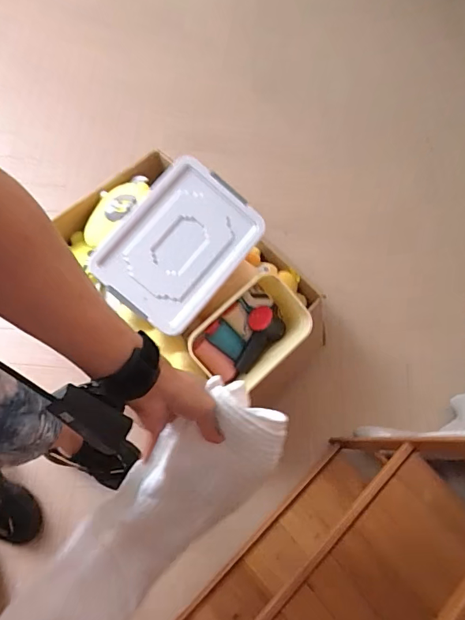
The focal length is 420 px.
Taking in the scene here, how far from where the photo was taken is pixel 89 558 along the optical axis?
0.75 metres

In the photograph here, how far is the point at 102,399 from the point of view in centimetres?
37.1

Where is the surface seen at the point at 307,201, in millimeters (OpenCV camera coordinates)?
(268, -385, 1510)

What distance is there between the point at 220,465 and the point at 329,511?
2.145 feet

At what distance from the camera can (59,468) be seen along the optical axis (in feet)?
3.70

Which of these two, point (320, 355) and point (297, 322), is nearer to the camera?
point (297, 322)

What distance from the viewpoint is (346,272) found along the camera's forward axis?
59.76 inches

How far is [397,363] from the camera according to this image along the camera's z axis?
4.500 feet

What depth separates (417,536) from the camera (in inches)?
29.62

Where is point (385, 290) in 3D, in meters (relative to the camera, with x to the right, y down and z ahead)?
(0.532, -0.069, 1.475)

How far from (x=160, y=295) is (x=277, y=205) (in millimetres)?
783

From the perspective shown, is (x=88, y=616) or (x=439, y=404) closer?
(x=88, y=616)

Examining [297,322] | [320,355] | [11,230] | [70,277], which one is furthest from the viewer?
[320,355]

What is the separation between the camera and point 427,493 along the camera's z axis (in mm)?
772

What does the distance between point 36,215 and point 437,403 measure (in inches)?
50.87

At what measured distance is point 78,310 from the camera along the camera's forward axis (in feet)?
1.11

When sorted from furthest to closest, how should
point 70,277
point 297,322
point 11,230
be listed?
point 297,322
point 70,277
point 11,230

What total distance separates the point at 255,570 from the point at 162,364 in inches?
32.96

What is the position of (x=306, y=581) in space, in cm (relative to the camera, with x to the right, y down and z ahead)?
(12.2, 44.9, 70.3)

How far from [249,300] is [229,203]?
0.732 ft

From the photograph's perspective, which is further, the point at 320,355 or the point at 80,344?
the point at 320,355

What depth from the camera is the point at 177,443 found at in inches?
20.01

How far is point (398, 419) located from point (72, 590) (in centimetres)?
98.9
